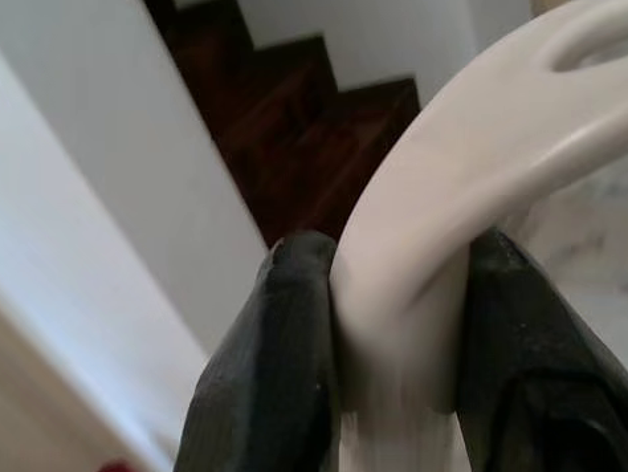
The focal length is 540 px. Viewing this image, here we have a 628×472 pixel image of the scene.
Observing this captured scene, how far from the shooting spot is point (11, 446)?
0.911 metres

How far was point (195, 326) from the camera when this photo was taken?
595 millimetres

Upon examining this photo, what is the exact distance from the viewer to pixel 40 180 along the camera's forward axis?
506mm

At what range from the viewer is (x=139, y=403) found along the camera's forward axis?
0.746 m

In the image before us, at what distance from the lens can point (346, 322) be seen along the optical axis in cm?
6.9

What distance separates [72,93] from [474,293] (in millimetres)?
472

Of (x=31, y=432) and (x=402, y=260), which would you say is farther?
(x=31, y=432)

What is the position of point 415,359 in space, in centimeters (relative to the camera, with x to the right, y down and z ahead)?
(1.3, 1.6, 6.9)

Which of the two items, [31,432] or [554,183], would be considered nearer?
[554,183]

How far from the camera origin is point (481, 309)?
66 millimetres

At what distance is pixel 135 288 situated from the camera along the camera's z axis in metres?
0.544

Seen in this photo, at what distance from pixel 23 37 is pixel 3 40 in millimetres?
17

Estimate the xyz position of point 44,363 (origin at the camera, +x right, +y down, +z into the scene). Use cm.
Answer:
(-40.9, 19.4, 81.1)

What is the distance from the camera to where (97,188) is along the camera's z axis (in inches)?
18.99

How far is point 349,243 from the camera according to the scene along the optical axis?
69mm

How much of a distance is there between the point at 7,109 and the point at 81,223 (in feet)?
0.383

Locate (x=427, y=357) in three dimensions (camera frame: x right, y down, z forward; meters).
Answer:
(0.015, 0.016, 0.069)

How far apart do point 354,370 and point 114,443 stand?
0.896 m

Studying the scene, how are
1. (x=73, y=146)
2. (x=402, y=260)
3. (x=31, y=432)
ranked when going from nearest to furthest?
1. (x=402, y=260)
2. (x=73, y=146)
3. (x=31, y=432)

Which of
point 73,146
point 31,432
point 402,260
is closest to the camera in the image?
point 402,260

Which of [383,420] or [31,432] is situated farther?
[31,432]

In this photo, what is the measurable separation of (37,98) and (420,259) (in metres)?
0.464

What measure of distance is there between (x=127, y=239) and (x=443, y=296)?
0.485m
